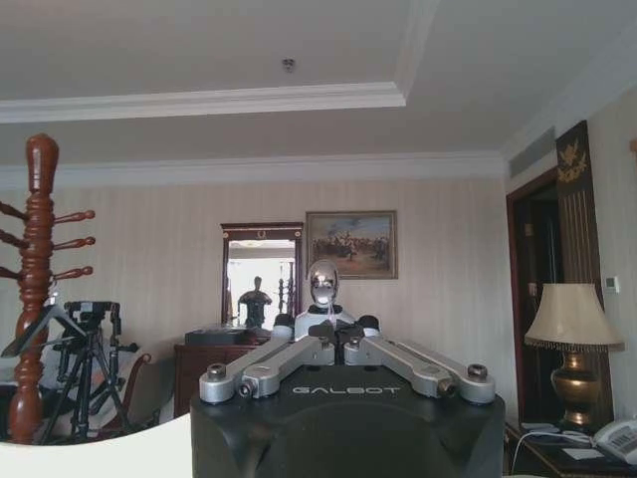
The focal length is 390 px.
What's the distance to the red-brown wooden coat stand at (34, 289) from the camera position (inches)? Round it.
46 in
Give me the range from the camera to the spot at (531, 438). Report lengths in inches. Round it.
72 in
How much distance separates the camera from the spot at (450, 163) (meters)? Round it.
3.48 m
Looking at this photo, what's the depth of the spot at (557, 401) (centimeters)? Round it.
304 cm
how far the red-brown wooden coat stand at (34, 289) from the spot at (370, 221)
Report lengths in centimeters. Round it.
268 cm
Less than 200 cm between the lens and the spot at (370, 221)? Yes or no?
No
